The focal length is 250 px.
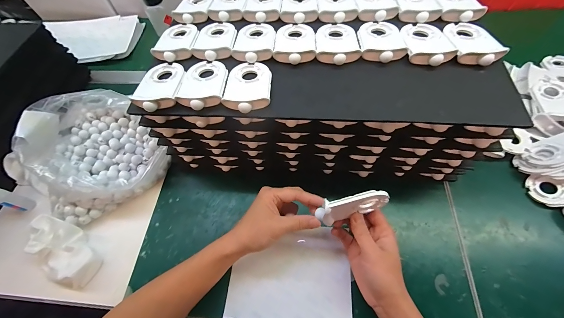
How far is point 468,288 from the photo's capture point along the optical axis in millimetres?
345

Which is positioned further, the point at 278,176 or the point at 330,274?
the point at 278,176

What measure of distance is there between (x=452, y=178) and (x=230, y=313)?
1.352 ft

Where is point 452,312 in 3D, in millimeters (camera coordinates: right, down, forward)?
(227, 204, 331)

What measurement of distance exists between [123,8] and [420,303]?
951 mm

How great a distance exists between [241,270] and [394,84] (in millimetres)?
339

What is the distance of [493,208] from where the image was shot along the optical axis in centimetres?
41.3

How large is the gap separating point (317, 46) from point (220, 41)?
14.3 cm

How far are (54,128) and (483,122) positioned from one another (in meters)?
0.663

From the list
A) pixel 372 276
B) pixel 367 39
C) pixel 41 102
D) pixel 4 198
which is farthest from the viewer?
pixel 41 102

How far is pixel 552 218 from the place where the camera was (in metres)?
0.391

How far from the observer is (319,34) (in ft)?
1.184

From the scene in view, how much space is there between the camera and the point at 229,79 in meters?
0.325

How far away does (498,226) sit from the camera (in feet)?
1.296

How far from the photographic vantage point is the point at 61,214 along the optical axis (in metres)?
0.393

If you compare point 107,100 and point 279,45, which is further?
point 107,100

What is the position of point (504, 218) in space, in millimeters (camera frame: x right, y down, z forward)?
(362, 97, 404)

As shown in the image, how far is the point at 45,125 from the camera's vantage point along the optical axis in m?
0.425

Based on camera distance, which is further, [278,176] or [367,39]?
[278,176]

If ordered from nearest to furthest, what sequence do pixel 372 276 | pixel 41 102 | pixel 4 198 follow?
pixel 372 276
pixel 4 198
pixel 41 102

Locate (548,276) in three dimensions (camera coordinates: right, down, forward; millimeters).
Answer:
(376, 165, 350)

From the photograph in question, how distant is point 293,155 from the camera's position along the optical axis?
1.287 ft

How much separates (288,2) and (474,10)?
0.273 m
